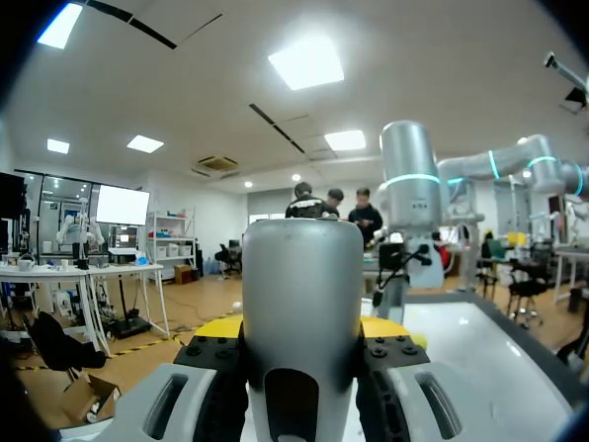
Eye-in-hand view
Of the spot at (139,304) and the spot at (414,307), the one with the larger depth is the spot at (139,304).
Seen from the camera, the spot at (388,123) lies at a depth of 2.605 metres.
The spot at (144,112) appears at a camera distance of 2.013 metres.
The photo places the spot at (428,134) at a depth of 0.303 metres.
